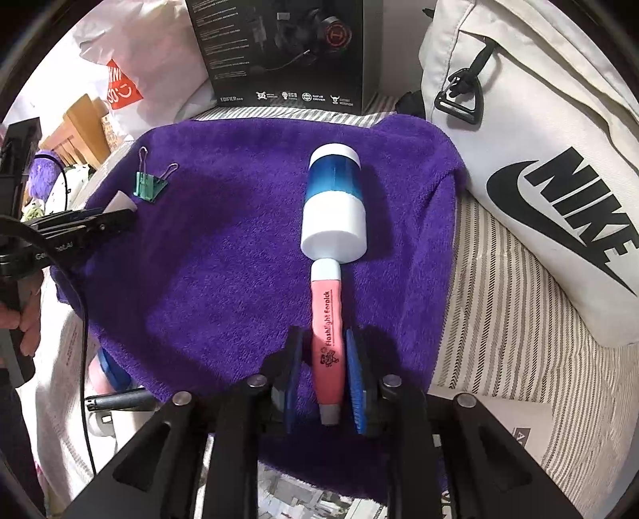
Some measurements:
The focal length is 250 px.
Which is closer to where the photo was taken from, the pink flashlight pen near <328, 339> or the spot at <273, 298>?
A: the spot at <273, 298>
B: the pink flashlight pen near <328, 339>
B: the pink flashlight pen near <328, 339>
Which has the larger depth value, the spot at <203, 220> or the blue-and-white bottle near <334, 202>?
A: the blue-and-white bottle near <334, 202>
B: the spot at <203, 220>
B: the spot at <203, 220>
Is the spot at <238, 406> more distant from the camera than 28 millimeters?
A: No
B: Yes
B: Yes
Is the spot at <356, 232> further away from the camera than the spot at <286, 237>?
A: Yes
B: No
B: No
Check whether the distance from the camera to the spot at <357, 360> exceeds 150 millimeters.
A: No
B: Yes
A: No
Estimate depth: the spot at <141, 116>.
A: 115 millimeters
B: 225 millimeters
B: 225 millimeters
